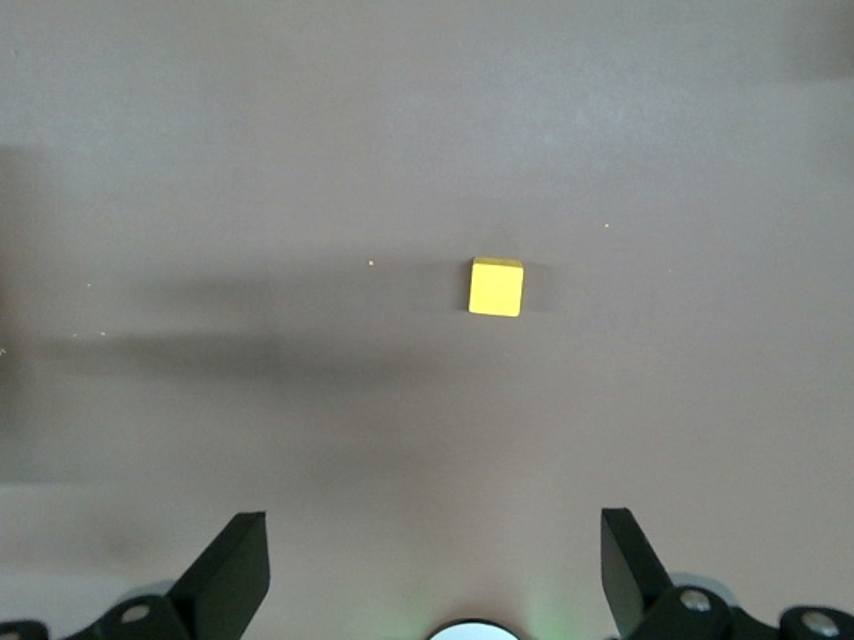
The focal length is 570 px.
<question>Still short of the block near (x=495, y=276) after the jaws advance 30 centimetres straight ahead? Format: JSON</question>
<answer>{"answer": true}</answer>
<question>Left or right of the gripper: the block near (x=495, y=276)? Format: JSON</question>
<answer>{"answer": "right"}</answer>
